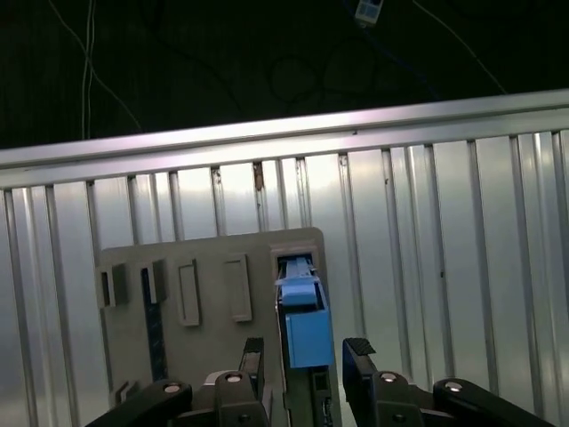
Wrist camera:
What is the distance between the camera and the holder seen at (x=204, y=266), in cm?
That's 32.3 centimetres.
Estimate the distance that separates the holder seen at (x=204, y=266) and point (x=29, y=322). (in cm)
Around 18.1 centimetres.
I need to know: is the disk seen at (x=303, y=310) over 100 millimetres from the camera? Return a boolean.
true
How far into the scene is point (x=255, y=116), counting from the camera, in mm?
It's about 1149 millimetres away.
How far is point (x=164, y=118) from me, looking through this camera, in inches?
I'd estimate 45.7 inches.
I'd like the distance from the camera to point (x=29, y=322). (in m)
That's 0.335 metres.
